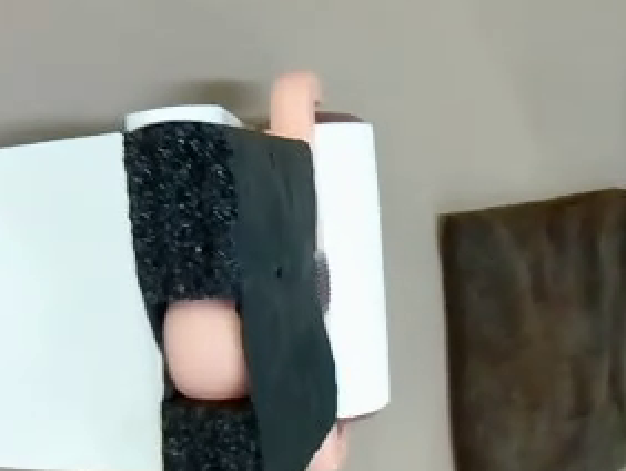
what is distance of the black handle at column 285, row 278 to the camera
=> 168 millimetres.
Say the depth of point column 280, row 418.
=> 154 millimetres.
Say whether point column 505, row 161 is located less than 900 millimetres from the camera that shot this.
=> Yes.
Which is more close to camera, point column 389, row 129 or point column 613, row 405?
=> Point column 389, row 129.
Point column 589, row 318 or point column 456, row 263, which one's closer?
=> Point column 456, row 263.
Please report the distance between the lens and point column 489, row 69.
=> 395 millimetres.
